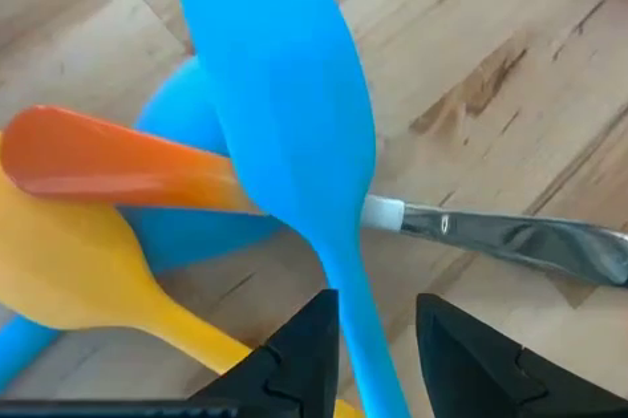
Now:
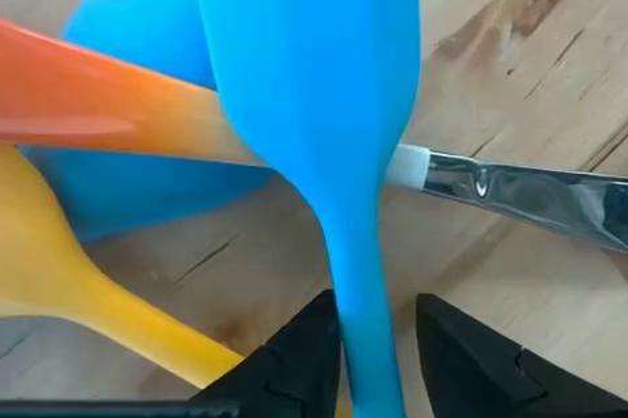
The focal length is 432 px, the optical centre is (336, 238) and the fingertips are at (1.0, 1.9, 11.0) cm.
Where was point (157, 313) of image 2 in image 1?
[205, 326]
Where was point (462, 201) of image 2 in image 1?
[431, 238]
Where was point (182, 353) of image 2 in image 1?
[222, 356]
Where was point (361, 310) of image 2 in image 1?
[358, 321]
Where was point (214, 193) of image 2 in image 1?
[240, 237]
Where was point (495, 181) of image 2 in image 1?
[457, 223]
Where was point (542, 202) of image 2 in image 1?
[495, 238]
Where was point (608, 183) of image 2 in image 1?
[547, 223]
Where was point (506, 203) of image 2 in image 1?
[466, 239]
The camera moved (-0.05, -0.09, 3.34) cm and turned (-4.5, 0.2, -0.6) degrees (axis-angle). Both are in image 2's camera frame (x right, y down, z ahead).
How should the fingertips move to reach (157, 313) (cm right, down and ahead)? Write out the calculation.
In image 1: (205, 326)
Lens distortion: small
Corrected for the turn = (205, 326) rotated by (4.5, -0.2, 0.6) degrees = (204, 290)
Shift in x = 204 - 157 = 47 px
Pixels from centre = 204 - 336 = -132 px
Depth = (focal length * move right - pixels from centre * move ahead) / shift = (432 * (-0.05) - (-132) * 3.34) / 47 = (-21.6 - (-440.88)) / 47 = 419.28 / 47 = 8.9 cm
Right of the camera = (x - centre x) * depth / focal length = (157 - 336) * 8.9 / 432 = -3.7 cm
Down from the camera = (y - centre y) * depth / focal length = (313 - 238) * 8.9 / 432 = 1.5 cm
Offset = (right, down, depth) - fingertips = (-3.7, 1.5, 8.9) - (1.0, 1.9, 11.0) = (-4.7, -0.4, -2.1) cm
Between the fingers? maybe
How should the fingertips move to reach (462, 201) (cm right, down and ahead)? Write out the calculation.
In image 1: (431, 238)
Lens distortion: small
Corrected for the turn = (431, 238) rotated by (4.5, -0.2, 0.6) degrees = (430, 205)
Shift in x = 430 - 462 = -32 px
Pixels from centre = 430 - 336 = 94 px
Depth = (focal length * move right - pixels from centre * move ahead) / shift = (432 * (-0.05) - 94 * 3.34) / (-32) = (-21.6 - 313.96) / (-32) = -335.56 / (-32) = 10.5 cm
Right of the camera = (x - centre x) * depth / focal length = (462 - 336) * 10.5 / 432 = 3.1 cm
Down from the camera = (y - centre y) * depth / focal length = (201 - 238) * 10.5 / 432 = -0.9 cm
Offset = (right, down, depth) - fingertips = (3.1, -0.9, 10.5) - (1.0, 1.9, 11.0) = (2.1, -2.8, -0.5) cm
Between the fingers? no
